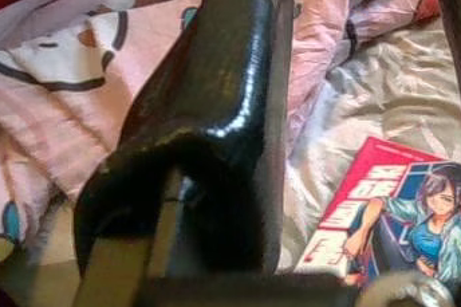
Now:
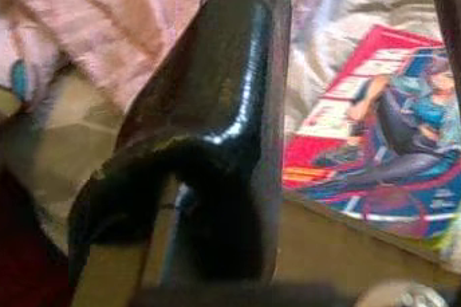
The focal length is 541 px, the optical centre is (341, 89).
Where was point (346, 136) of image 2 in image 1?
[342, 274]
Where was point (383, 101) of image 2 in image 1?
[379, 229]
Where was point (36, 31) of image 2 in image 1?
[27, 166]
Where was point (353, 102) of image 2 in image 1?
[349, 232]
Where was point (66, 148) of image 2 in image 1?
[61, 286]
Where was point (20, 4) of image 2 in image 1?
[10, 137]
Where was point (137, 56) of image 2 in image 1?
hidden
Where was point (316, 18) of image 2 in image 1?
[310, 128]
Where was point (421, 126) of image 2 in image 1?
[418, 260]
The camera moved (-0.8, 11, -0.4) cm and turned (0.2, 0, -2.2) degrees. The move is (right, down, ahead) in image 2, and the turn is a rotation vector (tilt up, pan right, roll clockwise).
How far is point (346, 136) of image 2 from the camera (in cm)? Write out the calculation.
In image 1: (342, 274)
Lens distortion: small
Corrected for the turn = (342, 274) rotated by (-0.2, 0, 2.2) degrees = (335, 276)
Shift in y = 276 − 136 = 140 px
Pixels from centre = 276 − 89 = 187 px
Depth = (focal length × move down − pixels from centre × move ahead) / shift = (541 × 11 − 187 × (-0.4)) / 140 = (5951 − (-74.8)) / 140 = 6025.8 / 140 = 43.0 cm
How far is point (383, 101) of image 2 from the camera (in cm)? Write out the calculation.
In image 1: (379, 229)
Lens distortion: small
Corrected for the turn = (379, 229) rotated by (-0.2, 0, 2.2) degrees = (374, 232)
Shift in y = 232 − 101 = 131 px
Pixels from centre = 232 − 89 = 143 px
Depth = (focal length × move down − pixels from centre × move ahead) / shift = (541 × 11 − 143 × (-0.4)) / 131 = (5951 − (-57.2)) / 131 = 6008.2 / 131 = 45.9 cm
